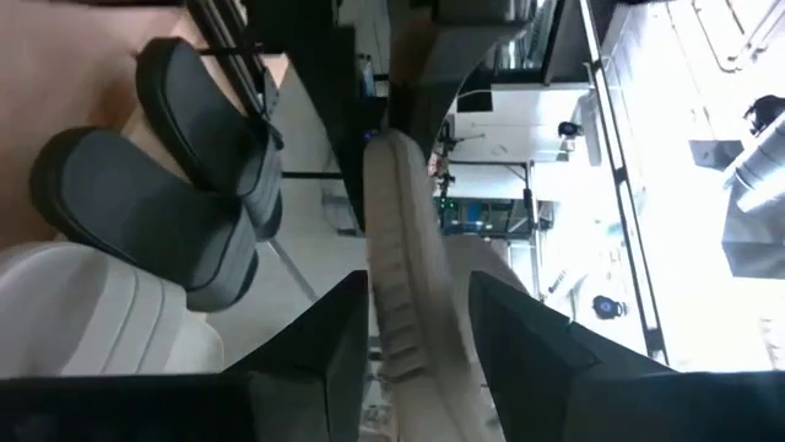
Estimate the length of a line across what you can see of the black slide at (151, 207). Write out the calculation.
True size: about 8.4 cm
Edges: (122, 258), (171, 174)
Size in the image = sqrt((171 - 122)^2 + (258 - 174)^2) = 97 px
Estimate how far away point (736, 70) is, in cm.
284.8
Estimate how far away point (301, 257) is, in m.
3.025
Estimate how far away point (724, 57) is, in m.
2.961
